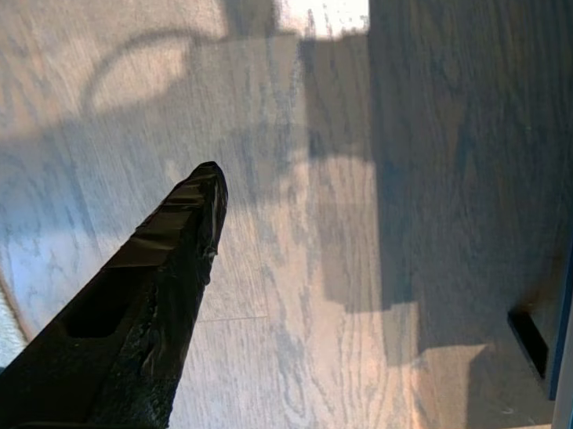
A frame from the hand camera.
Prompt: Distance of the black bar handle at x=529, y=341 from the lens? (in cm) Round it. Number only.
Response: 42

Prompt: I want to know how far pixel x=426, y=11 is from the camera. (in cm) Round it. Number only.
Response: 36

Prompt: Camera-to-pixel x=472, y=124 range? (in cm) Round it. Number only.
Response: 39

